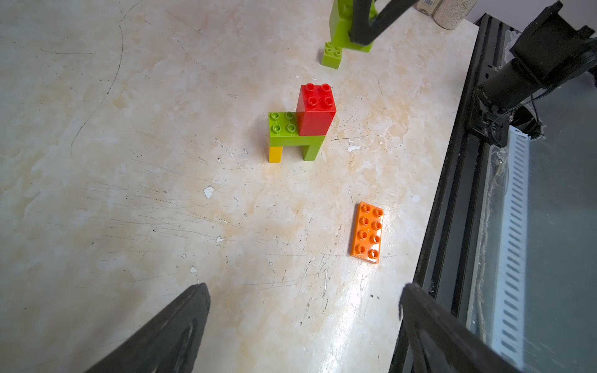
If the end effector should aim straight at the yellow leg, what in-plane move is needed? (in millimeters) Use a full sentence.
Lining up the fingers on the yellow leg means moving them 31 millimetres to the left and 3 millimetres up.
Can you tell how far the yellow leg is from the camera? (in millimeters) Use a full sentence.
The camera's distance to the yellow leg comes out to 253 millimetres.
